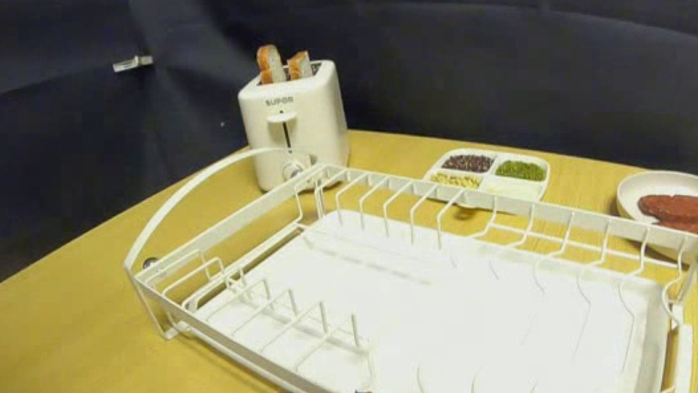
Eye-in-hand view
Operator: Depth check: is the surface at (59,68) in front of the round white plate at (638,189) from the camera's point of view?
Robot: No.
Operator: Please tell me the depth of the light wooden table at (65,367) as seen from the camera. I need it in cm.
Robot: Around 30.2 cm.
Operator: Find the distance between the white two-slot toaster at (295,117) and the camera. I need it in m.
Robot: The depth is 0.522 m.
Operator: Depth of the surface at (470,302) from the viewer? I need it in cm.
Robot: It's 33.5 cm away.
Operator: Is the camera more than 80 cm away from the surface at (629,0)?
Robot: No.
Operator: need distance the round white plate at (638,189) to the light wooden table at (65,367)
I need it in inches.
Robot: Close to 26.5 in.
